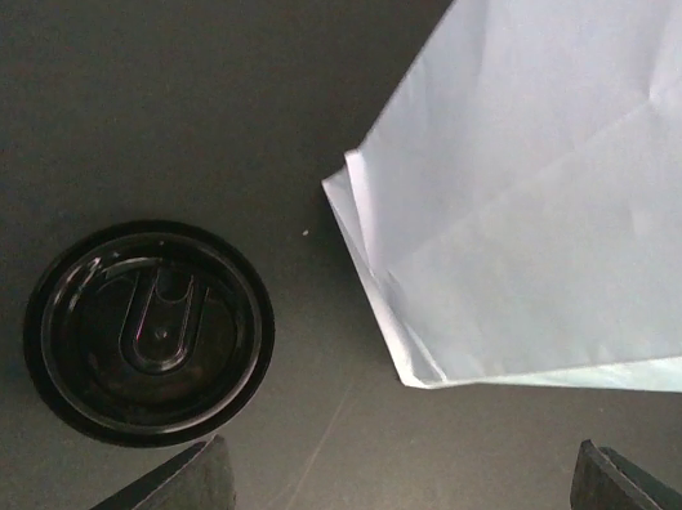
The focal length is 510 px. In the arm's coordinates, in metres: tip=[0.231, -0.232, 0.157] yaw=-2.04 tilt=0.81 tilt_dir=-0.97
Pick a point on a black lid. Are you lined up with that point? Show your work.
Black lid: pixel (148, 325)
Going straight down, the gripper lands at: (258, 441)
Offset right in the picture ≈ -0.049 m
Offset up in the picture ≈ 0.048 m
Picture right, in the arm's axes = (cos(yaw), sin(yaw)) = (cos(-2.04), sin(-2.04)) = (-0.452, -0.892)
Picture up, in the arm's axes = (-sin(yaw), cos(yaw)) = (0.892, -0.452)
Move = offset right × picture right + offset up × picture up = -0.049 × (-0.452, -0.892) + 0.048 × (0.892, -0.452) = (0.065, 0.022) m
Target = tip + move = (0.231, -0.232) + (0.065, 0.022) = (0.296, -0.210) m
Length of the move = √(0.065² + 0.022²) = 0.069 m
Lined up (within 0.02 m)? 0.069 ≥ 0.02, so no
